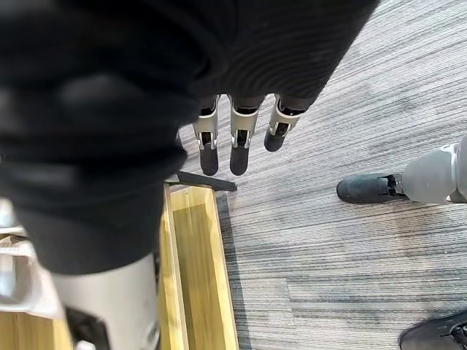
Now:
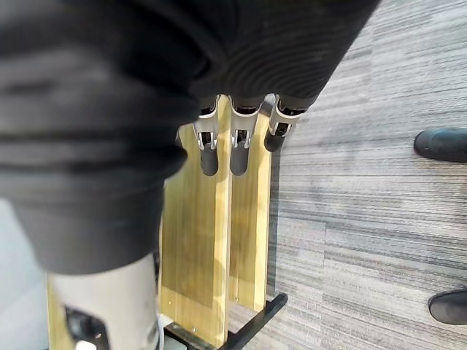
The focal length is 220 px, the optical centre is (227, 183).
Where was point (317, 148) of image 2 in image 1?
[260, 206]
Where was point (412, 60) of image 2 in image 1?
[316, 124]
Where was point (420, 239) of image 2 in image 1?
[371, 279]
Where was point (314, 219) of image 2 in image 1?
[274, 276]
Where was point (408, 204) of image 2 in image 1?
[349, 247]
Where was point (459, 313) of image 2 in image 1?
[427, 348]
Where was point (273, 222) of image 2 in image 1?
[237, 286]
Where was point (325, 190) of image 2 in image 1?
[276, 245]
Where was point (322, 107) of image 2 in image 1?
[257, 170]
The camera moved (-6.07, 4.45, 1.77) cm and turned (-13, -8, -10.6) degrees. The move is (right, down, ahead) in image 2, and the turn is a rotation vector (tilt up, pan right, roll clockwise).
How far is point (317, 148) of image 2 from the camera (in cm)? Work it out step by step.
In image 1: (260, 206)
Lens distortion: small
Corrected for the turn = (260, 206) rotated by (13, 8, 10.6) degrees = (292, 165)
Shift in x = 292 - 317 = -25 px
Pixels from centre = 292 - 227 = 65 px
Depth = (focal length · move right - pixels from centre · move ahead) / shift = (220 · (-6.07) - 65 · 1.77) / (-25) = (-1335.4 - 115.05) / (-25) = -1450.45 / (-25) = 58.0 cm
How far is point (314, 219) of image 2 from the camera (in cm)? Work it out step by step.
In image 1: (274, 276)
Lens distortion: small
Corrected for the turn = (274, 276) rotated by (13, 8, 10.6) degrees = (290, 233)
Shift in x = 290 - 314 = -24 px
Pixels from centre = 290 - 227 = 63 px
Depth = (focal length · move right - pixels from centre · move ahead) / shift = (220 · (-6.07) - 63 · 1.77) / (-24) = (-1335.4 - 111.51) / (-24) = -1446.91 / (-24) = 60.3 cm
